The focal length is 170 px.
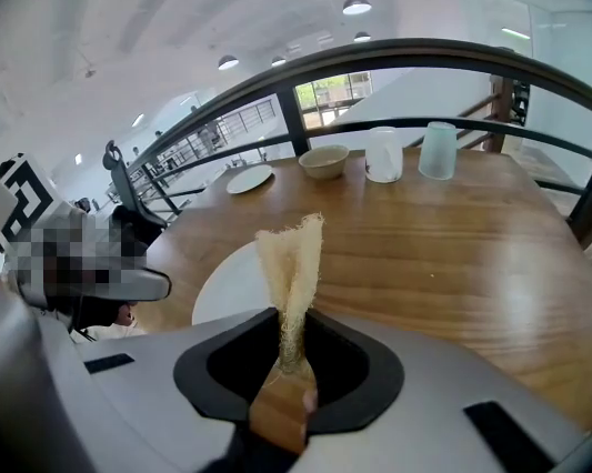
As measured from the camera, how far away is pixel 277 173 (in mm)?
474

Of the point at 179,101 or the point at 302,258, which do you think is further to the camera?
the point at 179,101

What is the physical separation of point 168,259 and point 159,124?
4.710 meters

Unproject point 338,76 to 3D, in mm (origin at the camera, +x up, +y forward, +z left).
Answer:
(441, 346, -117)

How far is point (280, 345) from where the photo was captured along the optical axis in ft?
0.326

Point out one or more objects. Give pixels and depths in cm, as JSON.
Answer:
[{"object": "sponge", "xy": [290, 263], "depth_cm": 10.9}]

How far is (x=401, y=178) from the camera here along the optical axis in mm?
304

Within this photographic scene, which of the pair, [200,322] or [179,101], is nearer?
[200,322]

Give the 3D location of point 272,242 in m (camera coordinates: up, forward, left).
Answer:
(-0.004, 0.119, 0.017)

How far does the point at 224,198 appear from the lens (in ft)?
1.543

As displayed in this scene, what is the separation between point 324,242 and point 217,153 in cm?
75.8

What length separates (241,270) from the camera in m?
0.254

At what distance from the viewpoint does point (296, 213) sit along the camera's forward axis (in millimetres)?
323

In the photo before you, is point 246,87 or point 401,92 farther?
point 401,92

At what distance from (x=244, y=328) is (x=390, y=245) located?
0.697ft

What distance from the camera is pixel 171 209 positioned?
140.3 cm

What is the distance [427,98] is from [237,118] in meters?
4.047

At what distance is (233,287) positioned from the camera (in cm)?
24.0
